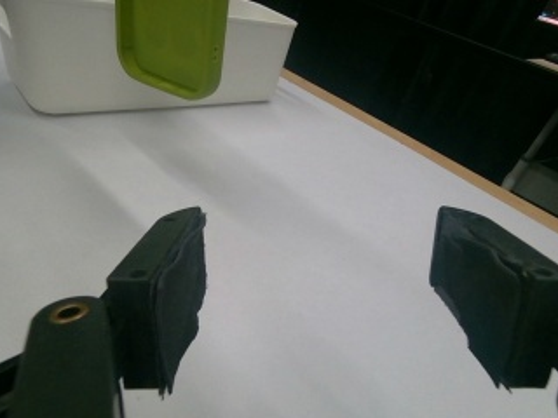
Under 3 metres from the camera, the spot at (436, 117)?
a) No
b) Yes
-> b
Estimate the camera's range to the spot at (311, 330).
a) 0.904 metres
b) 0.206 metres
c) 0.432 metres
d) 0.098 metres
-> b
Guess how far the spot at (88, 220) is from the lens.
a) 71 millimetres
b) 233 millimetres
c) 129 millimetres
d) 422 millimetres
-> b
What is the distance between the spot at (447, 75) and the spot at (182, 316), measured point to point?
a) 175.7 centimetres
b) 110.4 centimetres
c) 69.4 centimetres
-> a
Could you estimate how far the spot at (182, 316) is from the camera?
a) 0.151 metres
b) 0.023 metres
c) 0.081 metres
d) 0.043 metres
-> c
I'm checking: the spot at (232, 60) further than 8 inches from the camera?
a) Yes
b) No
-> a
